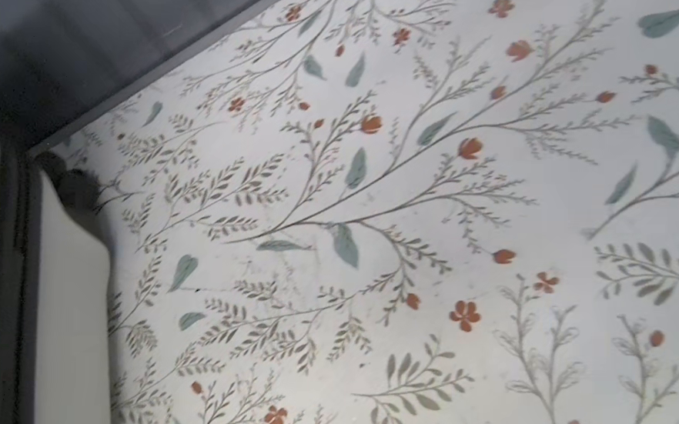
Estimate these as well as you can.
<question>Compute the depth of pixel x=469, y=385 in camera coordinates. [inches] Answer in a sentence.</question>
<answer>In this image, the depth of pixel x=469, y=385 is roughly 11.1 inches.</answer>
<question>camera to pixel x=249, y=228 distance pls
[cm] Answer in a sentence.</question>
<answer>In this image, the depth of pixel x=249, y=228 is roughly 38.1 centimetres.</answer>
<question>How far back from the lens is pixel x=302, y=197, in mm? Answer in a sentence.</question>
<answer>The distance between the lens and pixel x=302, y=197 is 377 millimetres.</answer>
